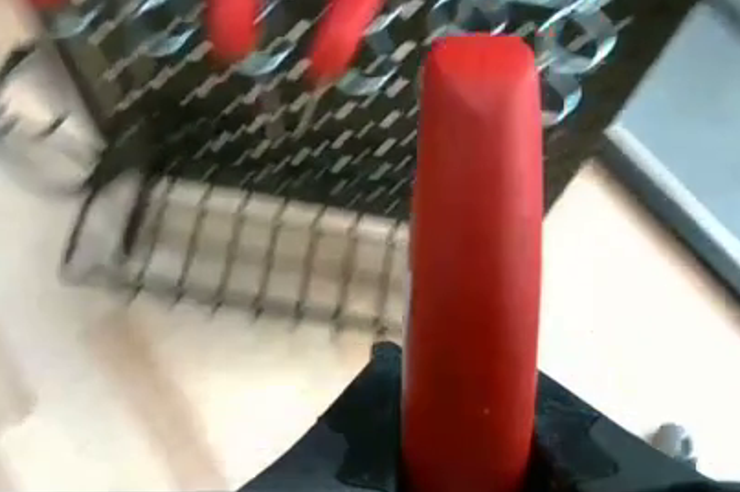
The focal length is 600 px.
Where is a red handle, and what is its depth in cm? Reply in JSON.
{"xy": [469, 399], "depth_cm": 6.4}
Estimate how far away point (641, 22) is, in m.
0.25
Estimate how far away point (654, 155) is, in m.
1.54
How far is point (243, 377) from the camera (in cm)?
39.8
